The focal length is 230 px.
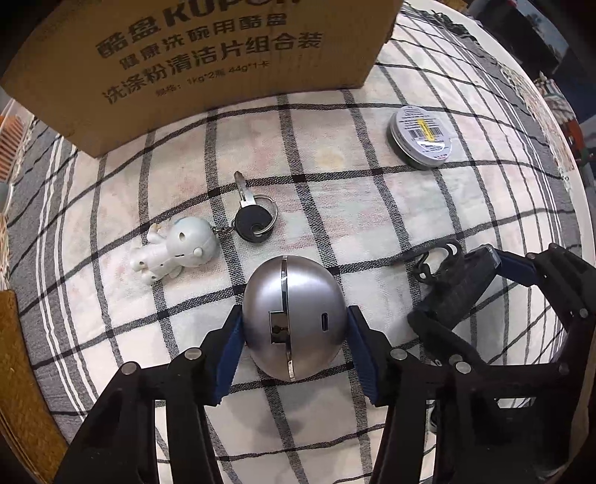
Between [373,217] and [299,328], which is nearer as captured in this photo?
[299,328]

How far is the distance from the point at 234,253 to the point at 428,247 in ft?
0.408

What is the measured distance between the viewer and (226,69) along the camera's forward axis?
10.0 centimetres

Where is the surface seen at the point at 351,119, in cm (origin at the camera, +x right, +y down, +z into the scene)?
(4.1, -9.6, 14.2)

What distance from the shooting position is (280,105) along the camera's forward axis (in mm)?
140

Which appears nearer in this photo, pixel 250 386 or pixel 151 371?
pixel 151 371

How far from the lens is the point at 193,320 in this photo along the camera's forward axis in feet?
0.401

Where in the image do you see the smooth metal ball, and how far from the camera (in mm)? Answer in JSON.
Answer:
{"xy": [292, 316], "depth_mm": 96}

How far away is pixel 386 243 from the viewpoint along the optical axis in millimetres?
134

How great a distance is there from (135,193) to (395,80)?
23.6 cm

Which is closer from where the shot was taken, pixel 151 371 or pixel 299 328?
pixel 151 371

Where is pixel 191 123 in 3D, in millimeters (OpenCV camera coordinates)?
(-76, -95, 135)

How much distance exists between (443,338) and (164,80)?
0.213 metres

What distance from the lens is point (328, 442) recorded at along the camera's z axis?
0.385 feet

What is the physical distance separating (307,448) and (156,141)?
246mm

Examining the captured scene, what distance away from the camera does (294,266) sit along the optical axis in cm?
10.4

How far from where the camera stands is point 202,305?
0.124 m

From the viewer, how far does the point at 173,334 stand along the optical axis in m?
0.120
